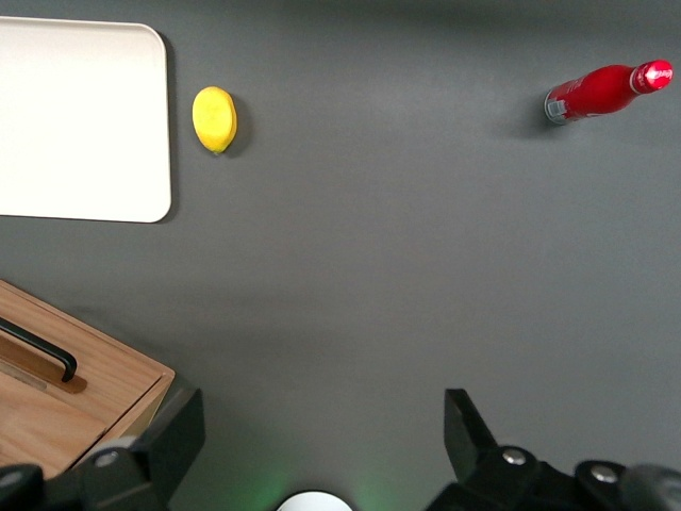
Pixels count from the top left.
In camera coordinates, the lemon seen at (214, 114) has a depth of 21.4 in.
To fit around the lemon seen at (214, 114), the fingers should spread 2.2 in.
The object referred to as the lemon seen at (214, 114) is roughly 3.4 in long.
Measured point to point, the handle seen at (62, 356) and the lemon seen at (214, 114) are 14.5 in apart.
